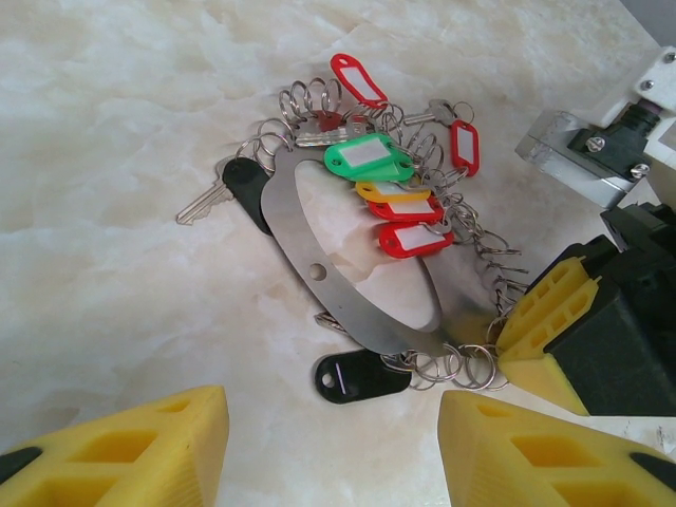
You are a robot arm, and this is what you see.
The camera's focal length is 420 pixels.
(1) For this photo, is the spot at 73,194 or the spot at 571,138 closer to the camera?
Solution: The spot at 571,138
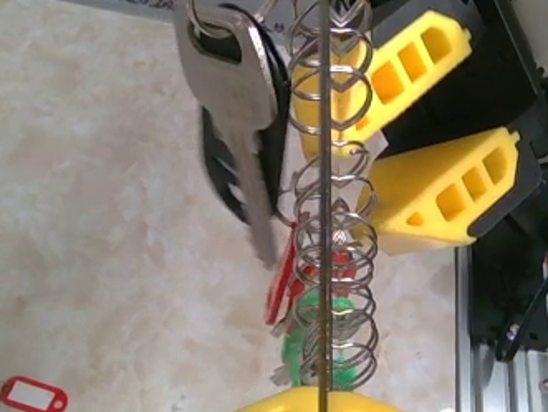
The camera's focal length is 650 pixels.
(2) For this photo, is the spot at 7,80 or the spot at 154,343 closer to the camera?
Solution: The spot at 154,343
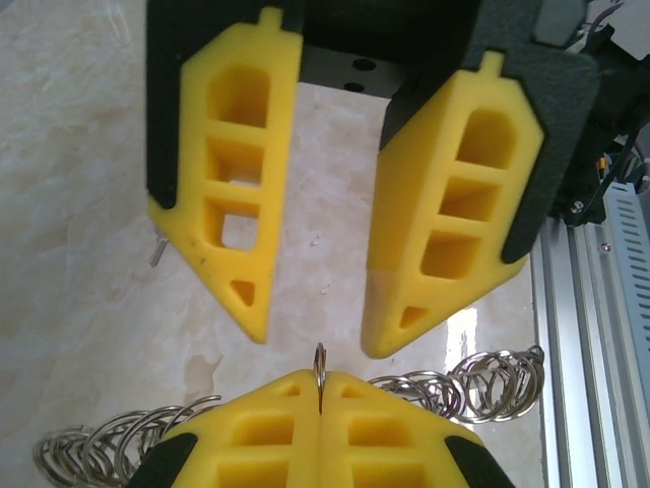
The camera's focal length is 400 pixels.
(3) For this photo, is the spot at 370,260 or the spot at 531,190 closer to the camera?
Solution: The spot at 531,190
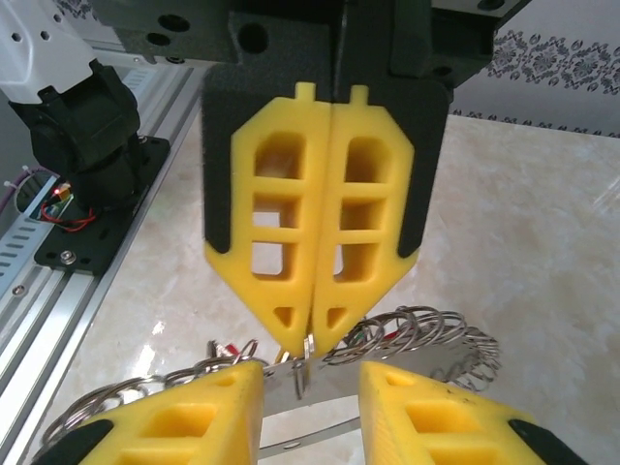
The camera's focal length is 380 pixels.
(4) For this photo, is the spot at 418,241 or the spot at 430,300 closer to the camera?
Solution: The spot at 418,241
